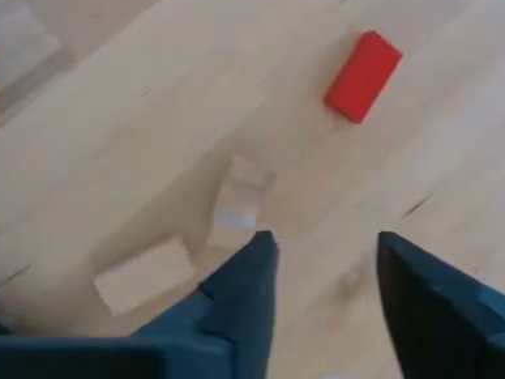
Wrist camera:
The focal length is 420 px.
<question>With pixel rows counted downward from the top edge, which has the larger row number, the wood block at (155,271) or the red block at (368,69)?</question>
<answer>the wood block</answer>
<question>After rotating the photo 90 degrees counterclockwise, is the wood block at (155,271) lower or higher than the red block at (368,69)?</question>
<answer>lower</answer>
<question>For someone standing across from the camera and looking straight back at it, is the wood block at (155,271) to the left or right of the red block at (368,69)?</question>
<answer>right</answer>
